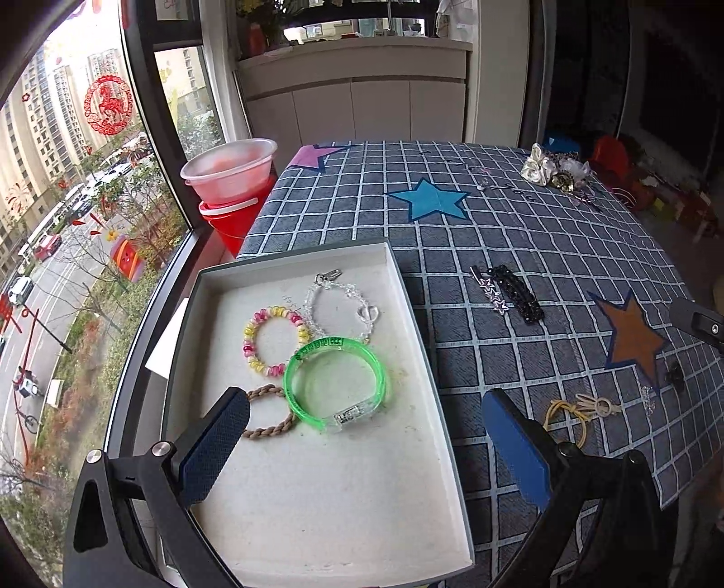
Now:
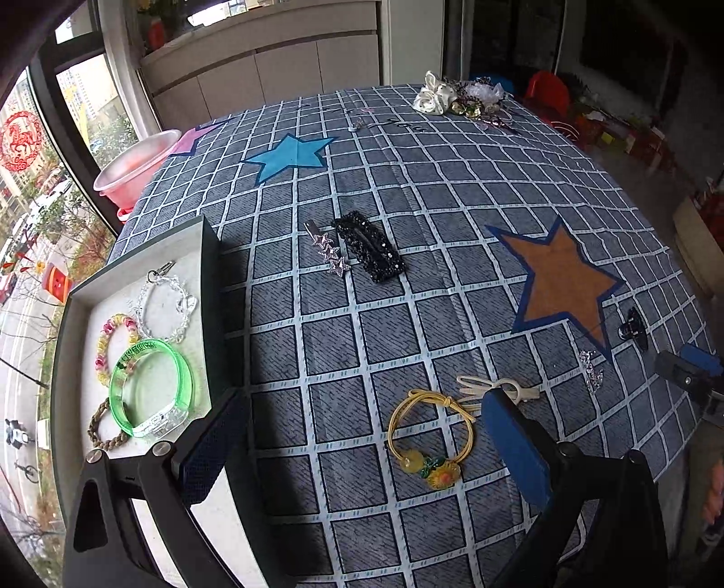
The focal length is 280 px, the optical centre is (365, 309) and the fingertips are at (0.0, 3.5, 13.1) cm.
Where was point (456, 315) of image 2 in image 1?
[574, 353]
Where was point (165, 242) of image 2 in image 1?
[340, 252]
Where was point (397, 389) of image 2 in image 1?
[543, 398]
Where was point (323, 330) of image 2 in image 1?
[494, 353]
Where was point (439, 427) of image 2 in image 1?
[566, 426]
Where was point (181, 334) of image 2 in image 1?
[366, 338]
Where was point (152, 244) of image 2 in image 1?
[323, 250]
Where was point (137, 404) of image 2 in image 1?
[308, 395]
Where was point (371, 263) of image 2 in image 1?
[523, 308]
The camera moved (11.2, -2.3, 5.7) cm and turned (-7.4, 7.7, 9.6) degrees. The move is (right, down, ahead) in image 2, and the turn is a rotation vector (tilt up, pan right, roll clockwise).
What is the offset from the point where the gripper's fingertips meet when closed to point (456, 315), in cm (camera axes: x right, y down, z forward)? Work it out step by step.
In image 1: (574, 353)
Lens distortion: too large to triangulate
Depth by eye ≈ 18.5 cm
Right of the camera ≈ 6.2 cm
Down from the camera ≈ 0.4 cm
From the fingertips = (right, down, depth) - fingertips = (6.2, 0.4, 18.5) - (0.0, 3.5, 13.1) = (6.2, -3.1, 5.4) cm
Would closing now pinch that exact spot? no
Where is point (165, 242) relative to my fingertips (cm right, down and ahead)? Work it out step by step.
In image 1: (340, 252)
Lens distortion: too large to triangulate
Depth by eye ≈ 20.7 cm
Right of the camera ≈ -18.7 cm
Down from the camera ≈ -6.2 cm
From the fingertips = (right, down, depth) - fingertips = (-18.7, -6.2, 20.7) - (0.0, 3.5, 13.1) = (-18.7, -9.7, 7.6) cm
Would closing now pinch that exact spot? no
